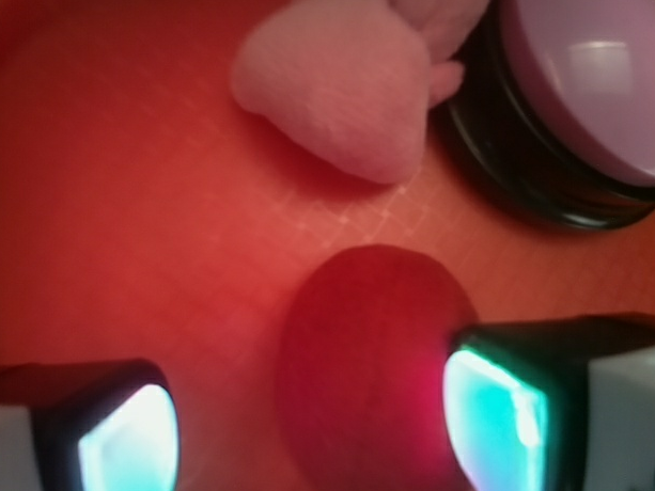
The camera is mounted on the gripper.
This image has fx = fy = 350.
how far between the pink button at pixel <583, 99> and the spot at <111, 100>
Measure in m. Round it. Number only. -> 0.11
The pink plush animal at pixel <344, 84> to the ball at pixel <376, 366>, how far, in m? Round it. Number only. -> 0.07
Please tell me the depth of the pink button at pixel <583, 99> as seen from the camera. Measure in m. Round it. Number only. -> 0.07
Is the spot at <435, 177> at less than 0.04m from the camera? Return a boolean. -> False
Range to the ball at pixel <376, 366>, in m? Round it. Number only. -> 0.09
